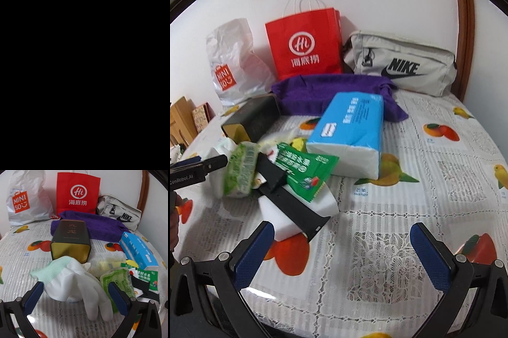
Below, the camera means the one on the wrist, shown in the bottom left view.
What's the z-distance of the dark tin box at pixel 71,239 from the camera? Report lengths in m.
Approximately 0.148 m.
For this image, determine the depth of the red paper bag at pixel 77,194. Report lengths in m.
Approximately 0.332 m.
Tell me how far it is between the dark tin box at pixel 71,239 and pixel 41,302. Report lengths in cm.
Approximately 13.0 cm.
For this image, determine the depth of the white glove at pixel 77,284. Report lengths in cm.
Approximately 10.1 cm.
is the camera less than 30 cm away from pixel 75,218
No.
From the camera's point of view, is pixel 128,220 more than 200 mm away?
Yes.
